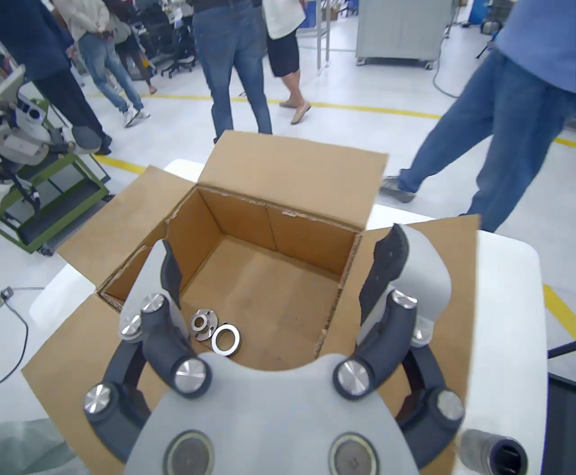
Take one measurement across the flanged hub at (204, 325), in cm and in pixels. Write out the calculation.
Physical span ≈ 5.5 cm
Endpoints: (204, 309), (204, 341)
Apparent span = 341 - 309 = 32 px
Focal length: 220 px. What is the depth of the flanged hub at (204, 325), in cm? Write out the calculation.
Depth = focal length * physical span / apparent span = 220 * 5.5 / 32 = 37.8 cm
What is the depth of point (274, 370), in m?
0.339
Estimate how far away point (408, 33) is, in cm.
217.6
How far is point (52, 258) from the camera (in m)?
1.355
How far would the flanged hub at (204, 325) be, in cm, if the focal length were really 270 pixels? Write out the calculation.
Depth = focal length * physical span / apparent span = 270 * 5.5 / 32 = 46.4 cm
